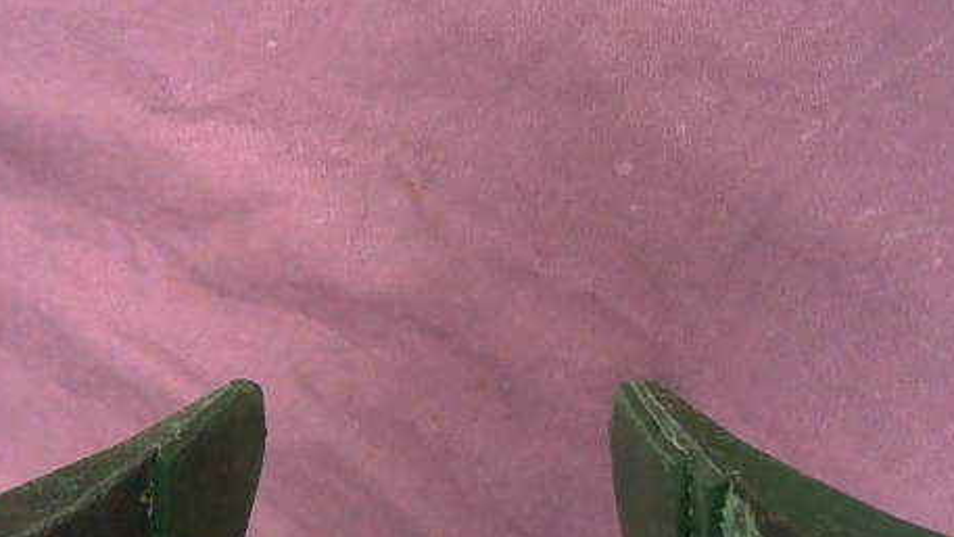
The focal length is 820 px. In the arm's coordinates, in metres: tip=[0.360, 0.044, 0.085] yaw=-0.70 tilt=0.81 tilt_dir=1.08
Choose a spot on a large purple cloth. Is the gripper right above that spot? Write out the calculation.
Large purple cloth: pixel (428, 115)
Spot straight below the gripper: (495, 342)
Error right in the picture ≈ -0.017 m
Error up in the picture ≈ 0.059 m
Picture right, in the arm's axes = (cos(yaw), sin(yaw)) = (cos(-0.70), sin(-0.70)) = (0.765, -0.644)
Picture up, in the arm's axes = (-sin(yaw), cos(yaw)) = (0.644, 0.765)
Move = error right × picture right + error up × picture up = -0.017 × (0.765, -0.644) + 0.059 × (0.644, 0.765) = (0.025, 0.056) m
New position = tip + move = (0.360, 0.044) + (0.025, 0.056) = (0.385, 0.100) m
Distance to move = √(0.025² + 0.056²) = 0.061 m
Lined up (within 0.02 m)? 0.061 ≥ 0.02, so no
